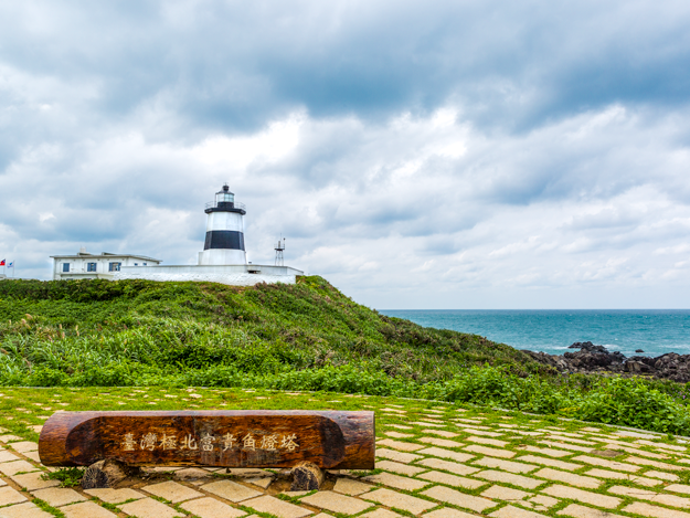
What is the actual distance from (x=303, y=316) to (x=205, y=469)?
1889cm

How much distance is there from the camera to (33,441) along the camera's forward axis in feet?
15.2

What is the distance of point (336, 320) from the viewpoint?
23640 mm

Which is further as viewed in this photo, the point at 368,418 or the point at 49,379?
the point at 49,379

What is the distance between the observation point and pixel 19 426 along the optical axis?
16.9 ft

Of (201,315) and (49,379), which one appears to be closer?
(49,379)

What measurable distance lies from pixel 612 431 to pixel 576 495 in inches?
93.7

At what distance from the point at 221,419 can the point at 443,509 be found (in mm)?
1514

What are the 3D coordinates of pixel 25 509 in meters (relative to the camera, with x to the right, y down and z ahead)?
(-1.86, 1.46, 3.11)

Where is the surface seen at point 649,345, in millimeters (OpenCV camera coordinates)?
(24413, 6920, 42726)

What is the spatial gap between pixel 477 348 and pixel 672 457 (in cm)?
1870

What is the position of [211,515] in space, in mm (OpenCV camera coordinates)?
(-757, 1451, 3020)

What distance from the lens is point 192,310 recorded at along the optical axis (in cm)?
1882

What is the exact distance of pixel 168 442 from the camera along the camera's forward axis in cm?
354

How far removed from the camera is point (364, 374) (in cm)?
830

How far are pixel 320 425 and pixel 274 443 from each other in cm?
32

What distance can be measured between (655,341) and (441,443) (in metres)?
49.2

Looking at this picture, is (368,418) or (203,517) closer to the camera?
(203,517)

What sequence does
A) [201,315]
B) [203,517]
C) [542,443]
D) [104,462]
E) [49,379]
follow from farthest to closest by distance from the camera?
[201,315] > [49,379] > [542,443] > [104,462] > [203,517]

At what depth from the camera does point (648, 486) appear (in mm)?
3478

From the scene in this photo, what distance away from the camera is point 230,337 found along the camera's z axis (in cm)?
1213

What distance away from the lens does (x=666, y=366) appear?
2341 cm

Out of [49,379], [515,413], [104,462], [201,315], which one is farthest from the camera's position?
[201,315]
